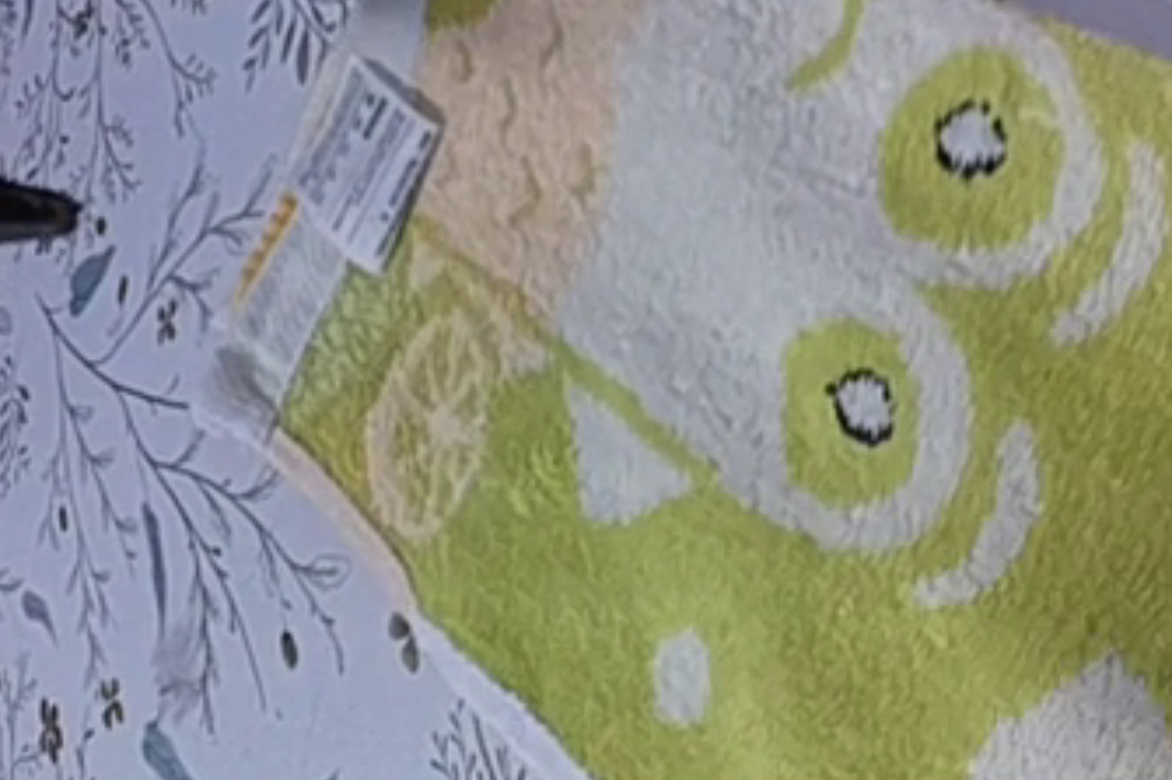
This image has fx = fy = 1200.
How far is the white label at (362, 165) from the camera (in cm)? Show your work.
Real size ≈ 3.3 cm
Edge pixels: (329, 237), (400, 84)
Size in pixels = √((400 - 329)² + (237 - 84)²) = 169 px
Distance from the camera = focal length · real size / size in pixels = 1200 · 3.3 / 169 = 23.4 cm
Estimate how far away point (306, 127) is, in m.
0.240
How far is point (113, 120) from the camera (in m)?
0.345
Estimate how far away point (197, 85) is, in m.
0.308
